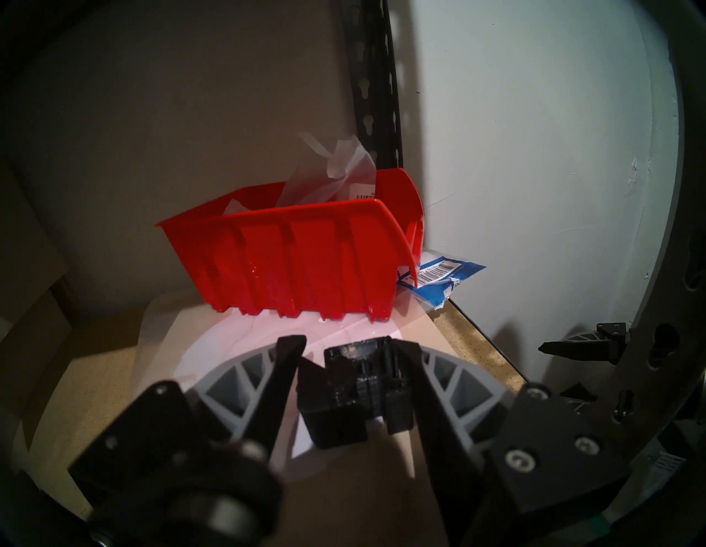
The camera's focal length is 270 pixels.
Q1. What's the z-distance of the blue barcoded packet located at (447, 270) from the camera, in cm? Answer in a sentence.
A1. Seen from the camera, the blue barcoded packet located at (447, 270) lies at a depth of 19 cm.

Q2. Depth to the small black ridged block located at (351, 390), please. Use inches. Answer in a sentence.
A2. In this image, the depth of the small black ridged block located at (351, 390) is roughly 4 in.

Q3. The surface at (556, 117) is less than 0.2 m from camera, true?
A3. no

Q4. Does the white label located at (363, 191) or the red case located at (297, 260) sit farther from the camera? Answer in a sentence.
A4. Of the pair the white label located at (363, 191) and the red case located at (297, 260), the one farther out is the white label.

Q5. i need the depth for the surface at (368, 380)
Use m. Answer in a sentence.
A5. Seen from the camera, the surface at (368, 380) lies at a depth of 0.10 m.

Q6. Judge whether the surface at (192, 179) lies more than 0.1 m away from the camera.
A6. yes

